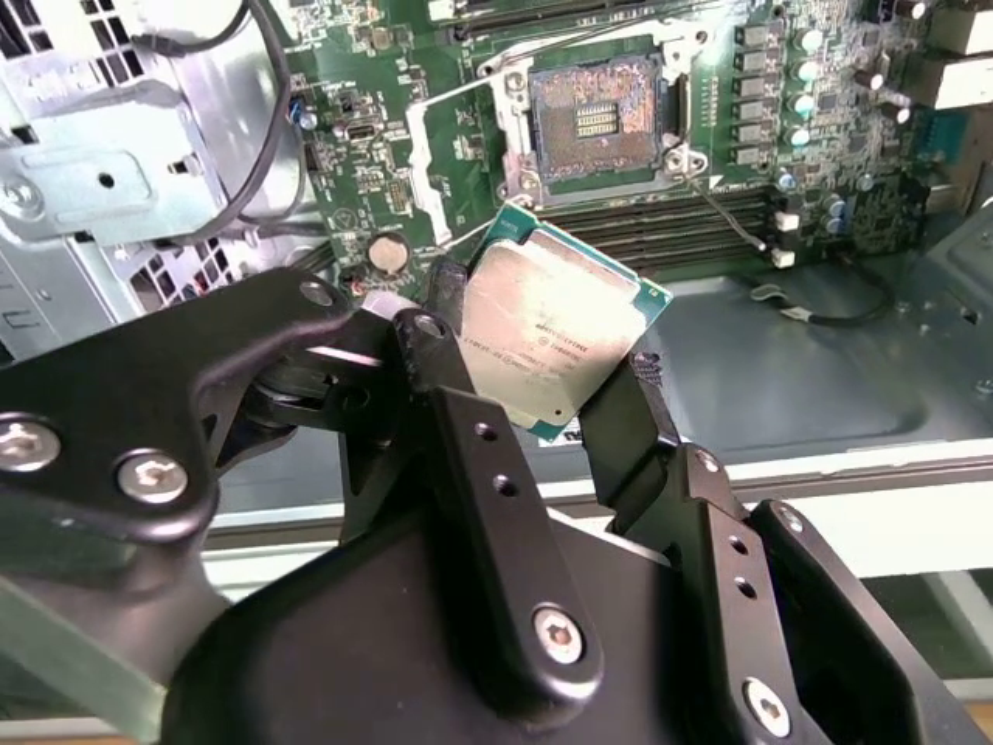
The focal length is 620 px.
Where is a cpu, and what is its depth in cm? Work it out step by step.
Pixel: (545, 329)
Endpoints: (465, 282), (613, 370)
Size in the image = √((613 − 465)² + (370 − 282)²) = 172 px
Real size ≈ 4.3 cm
Depth = focal length × real size / size in the image = 620 × 4.3 / 172 = 15.5 cm
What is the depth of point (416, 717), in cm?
5.6
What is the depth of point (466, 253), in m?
0.327
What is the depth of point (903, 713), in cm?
8.1
